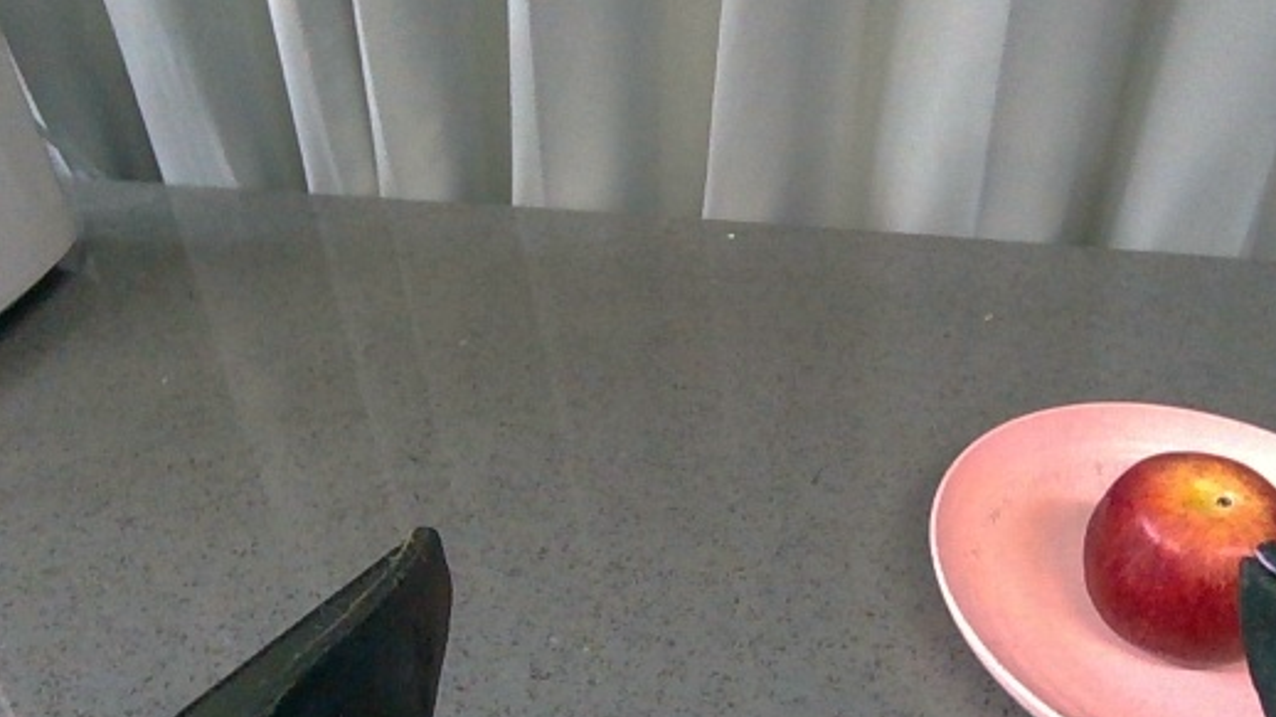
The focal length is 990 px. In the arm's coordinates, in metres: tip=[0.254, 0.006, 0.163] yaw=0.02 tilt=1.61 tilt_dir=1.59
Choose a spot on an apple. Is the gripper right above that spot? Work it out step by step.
Apple: at (1171, 533)
Going straight down, the gripper lands: below the picture
Offset right in the picture ≈ 0.154 m
Offset up in the picture ≈ 0.209 m
Picture right, in the arm's axes = (cos(yaw), sin(yaw)) = (cos(0.02), sin(0.02)) = (1.000, 0.020)
Picture up, in the arm's axes = (-sin(yaw), cos(yaw)) = (-0.020, 1.000)
Move = offset right × picture right + offset up × picture up = 0.154 × (1.000, 0.020) + 0.209 × (-0.020, 1.000) = (0.150, 0.212) m
New position = tip + move = (0.254, 0.006) + (0.150, 0.212) = (0.404, 0.218) m
Length of the move = √(0.150² + 0.212²) = 0.260 m
Lined up (within 0.02 m)? 0.260 ≥ 0.02, so no
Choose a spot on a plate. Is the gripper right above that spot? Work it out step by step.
Plate: at (1006, 533)
Going straight down, the gripper lands: below the picture
Offset right in the picture ≈ 0.119 m
Offset up in the picture ≈ 0.280 m
Picture right, in the arm's axes = (cos(yaw), sin(yaw)) = (cos(0.02), sin(0.02)) = (1.000, 0.020)
Picture up, in the arm's axes = (-sin(yaw), cos(yaw)) = (-0.020, 1.000)
Move = offset right × picture right + offset up × picture up = 0.119 × (1.000, 0.020) + 0.280 × (-0.020, 1.000) = (0.113, 0.282) m
New position = tip + move = (0.254, 0.006) + (0.113, 0.282) = (0.367, 0.288) m
Length of the move = √(0.113² + 0.282²) = 0.304 m
Lined up (within 0.02 m)? 0.304 ≥ 0.02, so no
